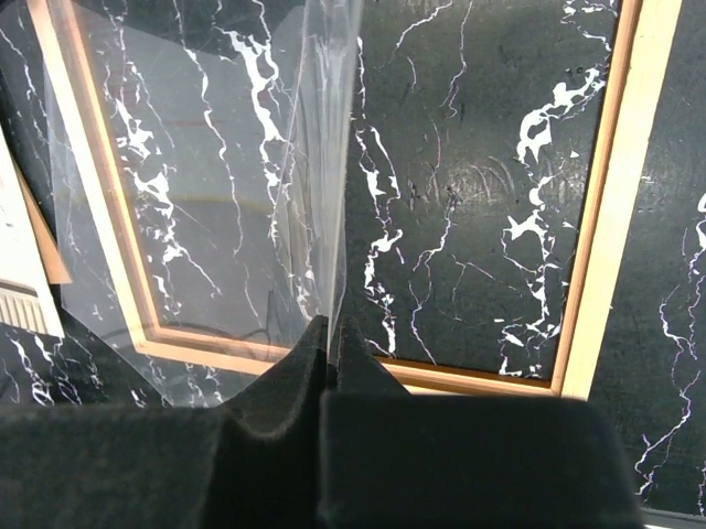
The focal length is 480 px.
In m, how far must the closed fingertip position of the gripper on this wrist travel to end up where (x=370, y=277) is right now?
0.165

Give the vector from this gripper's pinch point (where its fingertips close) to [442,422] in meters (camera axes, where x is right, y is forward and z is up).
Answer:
(0.013, -0.117, 0.008)

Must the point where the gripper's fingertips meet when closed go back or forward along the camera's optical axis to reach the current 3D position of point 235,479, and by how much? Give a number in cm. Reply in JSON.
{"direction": "back", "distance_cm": 10.9}

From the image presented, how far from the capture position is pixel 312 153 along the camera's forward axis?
0.289m

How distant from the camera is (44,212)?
0.374 m

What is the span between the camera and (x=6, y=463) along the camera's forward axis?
0.031 meters

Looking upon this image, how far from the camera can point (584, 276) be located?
27.0cm

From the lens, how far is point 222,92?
0.286 metres

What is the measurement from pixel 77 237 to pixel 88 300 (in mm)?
61

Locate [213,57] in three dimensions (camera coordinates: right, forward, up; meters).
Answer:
(-0.081, 0.278, 0.120)

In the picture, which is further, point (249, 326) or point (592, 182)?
point (249, 326)

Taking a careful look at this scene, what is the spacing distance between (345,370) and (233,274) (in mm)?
266

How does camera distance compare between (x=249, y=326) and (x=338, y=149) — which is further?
(x=249, y=326)

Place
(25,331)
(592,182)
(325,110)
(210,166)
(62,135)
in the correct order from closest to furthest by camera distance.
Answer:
(592,182), (325,110), (210,166), (62,135), (25,331)

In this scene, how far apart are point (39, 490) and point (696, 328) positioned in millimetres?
318

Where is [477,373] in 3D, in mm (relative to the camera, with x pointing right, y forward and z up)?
(84, 322, -74)

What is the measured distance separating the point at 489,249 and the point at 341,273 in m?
0.097

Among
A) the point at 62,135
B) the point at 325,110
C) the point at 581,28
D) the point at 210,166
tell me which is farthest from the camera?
the point at 62,135

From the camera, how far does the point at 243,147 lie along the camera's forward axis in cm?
29.8

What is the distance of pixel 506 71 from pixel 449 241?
0.098 metres

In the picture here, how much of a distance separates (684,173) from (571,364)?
0.125 meters

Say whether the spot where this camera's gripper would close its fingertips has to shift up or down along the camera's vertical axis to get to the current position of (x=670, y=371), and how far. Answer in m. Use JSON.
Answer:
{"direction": "down", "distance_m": 0.045}

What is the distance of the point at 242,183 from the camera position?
1.017 ft

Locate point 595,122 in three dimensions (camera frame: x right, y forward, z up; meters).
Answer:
(0.120, 0.234, 0.070)

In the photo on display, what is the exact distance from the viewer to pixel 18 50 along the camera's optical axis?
31.5 cm

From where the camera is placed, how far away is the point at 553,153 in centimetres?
24.6

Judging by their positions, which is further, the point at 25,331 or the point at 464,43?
the point at 25,331
